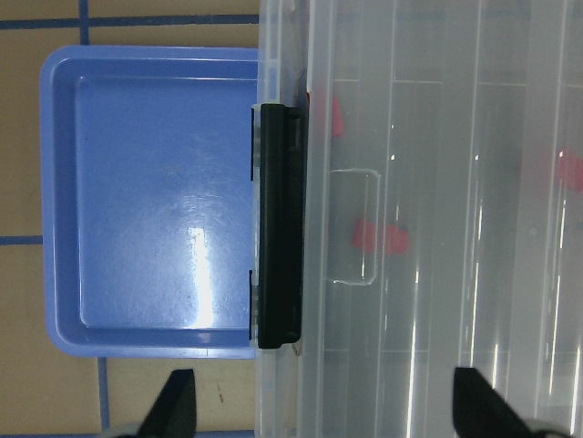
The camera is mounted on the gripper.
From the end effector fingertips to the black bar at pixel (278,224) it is 16 centimeters.
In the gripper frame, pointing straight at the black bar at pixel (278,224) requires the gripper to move up.
